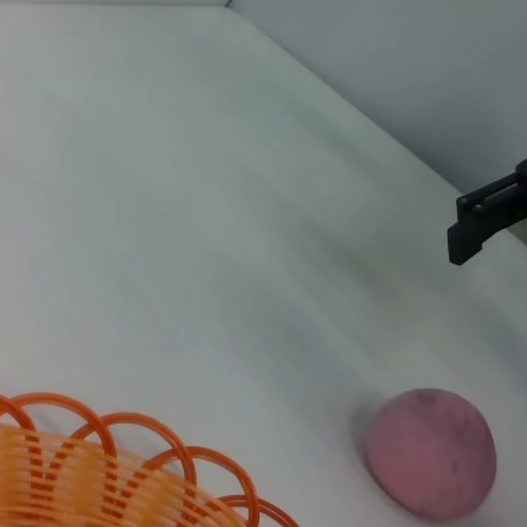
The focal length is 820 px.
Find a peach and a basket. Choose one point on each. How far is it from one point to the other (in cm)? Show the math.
Peach: pixel (430, 453), depth ≈ 40.3 cm
Basket: pixel (30, 479), depth ≈ 28.6 cm
Gap across the image ≈ 17.4 cm
Depth gap = 40.3 − 28.6 = 11.7 cm
Distance = √(gap across the image² + depth gap²) = √(17.4² + 11.7²) = 21.0 cm
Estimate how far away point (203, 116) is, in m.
0.644
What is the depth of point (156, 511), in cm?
30.1
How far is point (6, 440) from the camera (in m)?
0.286
